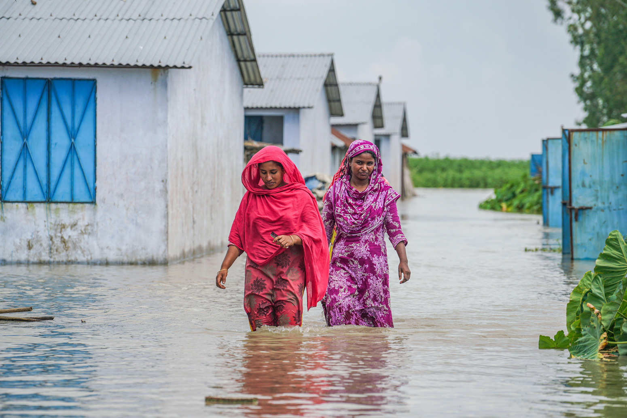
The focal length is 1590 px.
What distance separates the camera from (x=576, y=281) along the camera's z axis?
66.1 feet

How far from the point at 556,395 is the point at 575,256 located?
55.1 feet

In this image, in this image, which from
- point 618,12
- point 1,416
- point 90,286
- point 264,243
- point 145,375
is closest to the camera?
point 1,416

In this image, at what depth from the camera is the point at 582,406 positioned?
8508 millimetres

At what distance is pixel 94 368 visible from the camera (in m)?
10.2

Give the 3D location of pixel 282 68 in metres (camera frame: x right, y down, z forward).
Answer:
(-0.95, -4.27, 48.28)

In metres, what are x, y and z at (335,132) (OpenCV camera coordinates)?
(0.92, -3.18, 66.44)

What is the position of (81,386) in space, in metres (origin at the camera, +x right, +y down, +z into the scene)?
(-1.35, 1.03, 9.23)

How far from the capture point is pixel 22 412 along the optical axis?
26.7 feet

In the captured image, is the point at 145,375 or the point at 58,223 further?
the point at 58,223

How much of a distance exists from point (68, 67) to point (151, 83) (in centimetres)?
121

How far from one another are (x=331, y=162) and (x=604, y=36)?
53.6ft

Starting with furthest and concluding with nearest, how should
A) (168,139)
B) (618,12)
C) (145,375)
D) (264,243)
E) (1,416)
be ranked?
(618,12), (168,139), (264,243), (145,375), (1,416)

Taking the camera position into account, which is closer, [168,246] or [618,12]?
[168,246]

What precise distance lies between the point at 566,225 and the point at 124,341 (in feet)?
51.4

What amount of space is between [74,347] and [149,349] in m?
0.54

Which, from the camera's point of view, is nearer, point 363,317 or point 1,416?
point 1,416

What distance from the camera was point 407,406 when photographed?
335 inches

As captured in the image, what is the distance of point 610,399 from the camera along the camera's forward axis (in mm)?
8766

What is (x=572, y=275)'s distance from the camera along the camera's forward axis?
21.4 m

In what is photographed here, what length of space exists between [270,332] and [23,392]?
3543mm

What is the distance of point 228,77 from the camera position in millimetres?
30453

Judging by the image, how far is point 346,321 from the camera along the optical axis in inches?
497
